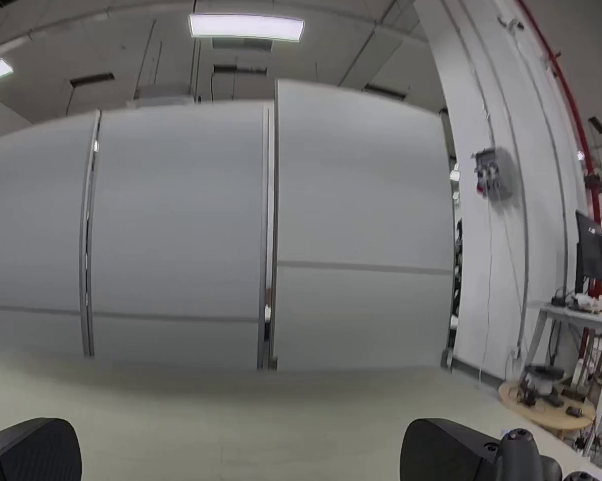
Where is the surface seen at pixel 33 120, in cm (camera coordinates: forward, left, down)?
(585.8, 790.7, -433.4)

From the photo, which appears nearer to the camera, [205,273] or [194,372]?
[194,372]

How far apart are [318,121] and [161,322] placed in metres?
1.427

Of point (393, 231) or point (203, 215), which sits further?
point (393, 231)

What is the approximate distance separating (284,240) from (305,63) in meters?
6.257

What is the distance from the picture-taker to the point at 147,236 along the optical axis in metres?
1.356

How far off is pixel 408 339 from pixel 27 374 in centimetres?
192.7

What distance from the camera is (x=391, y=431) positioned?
63.3cm

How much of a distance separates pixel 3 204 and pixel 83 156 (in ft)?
2.194

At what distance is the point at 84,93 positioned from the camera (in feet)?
18.470

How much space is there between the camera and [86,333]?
1.213m

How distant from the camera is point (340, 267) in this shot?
1557 mm

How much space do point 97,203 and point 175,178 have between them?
46.8cm

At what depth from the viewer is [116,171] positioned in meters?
1.347

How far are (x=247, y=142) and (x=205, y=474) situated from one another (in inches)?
58.93

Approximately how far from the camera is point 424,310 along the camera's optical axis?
1.677m

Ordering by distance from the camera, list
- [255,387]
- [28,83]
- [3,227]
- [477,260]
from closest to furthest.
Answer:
[255,387]
[3,227]
[477,260]
[28,83]

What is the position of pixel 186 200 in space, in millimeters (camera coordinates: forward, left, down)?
(1420, 585, -223)

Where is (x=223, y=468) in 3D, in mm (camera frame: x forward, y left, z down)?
(434, 135, 454)

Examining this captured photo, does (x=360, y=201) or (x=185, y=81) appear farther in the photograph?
(x=185, y=81)

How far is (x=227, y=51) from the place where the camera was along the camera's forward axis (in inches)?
215.51

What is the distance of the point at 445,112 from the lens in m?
7.523

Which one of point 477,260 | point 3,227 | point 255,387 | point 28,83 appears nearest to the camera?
point 255,387
